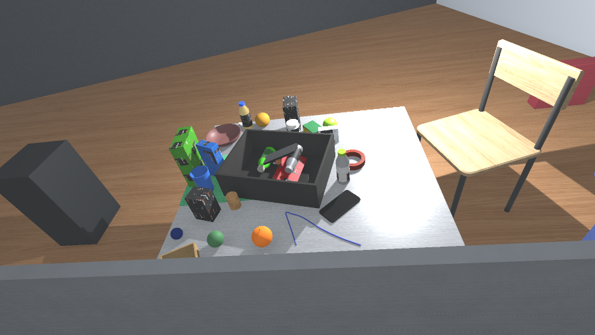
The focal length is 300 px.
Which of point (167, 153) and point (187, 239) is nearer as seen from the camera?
point (187, 239)

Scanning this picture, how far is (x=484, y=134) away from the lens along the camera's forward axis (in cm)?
155.3

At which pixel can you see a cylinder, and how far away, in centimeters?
[233, 201], 111.3 centimeters

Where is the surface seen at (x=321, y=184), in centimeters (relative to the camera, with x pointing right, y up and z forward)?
(8.5, -6.1, 108.3)

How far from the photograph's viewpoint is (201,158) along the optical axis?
4.305 feet

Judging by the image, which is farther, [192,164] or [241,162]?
[241,162]

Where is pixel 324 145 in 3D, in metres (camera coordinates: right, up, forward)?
(0.114, 0.092, 1.268)

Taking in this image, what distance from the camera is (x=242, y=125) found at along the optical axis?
1596 mm

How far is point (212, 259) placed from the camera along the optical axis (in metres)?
0.345

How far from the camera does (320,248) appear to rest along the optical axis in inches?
38.12

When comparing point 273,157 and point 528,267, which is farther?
point 273,157

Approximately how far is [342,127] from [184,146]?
72.8 cm

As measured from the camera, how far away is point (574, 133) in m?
2.115

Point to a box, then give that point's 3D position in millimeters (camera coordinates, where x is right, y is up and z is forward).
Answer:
(210, 155), at (-356, 47, 1219)

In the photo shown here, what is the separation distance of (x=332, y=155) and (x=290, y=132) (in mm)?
203

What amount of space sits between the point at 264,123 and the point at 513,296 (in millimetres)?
1304

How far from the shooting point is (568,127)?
2.175 m

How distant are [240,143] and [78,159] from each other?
1287 millimetres

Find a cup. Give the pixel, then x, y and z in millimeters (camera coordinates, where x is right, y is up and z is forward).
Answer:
(203, 179), at (-369, -48, 1174)

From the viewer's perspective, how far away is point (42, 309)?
0.422m
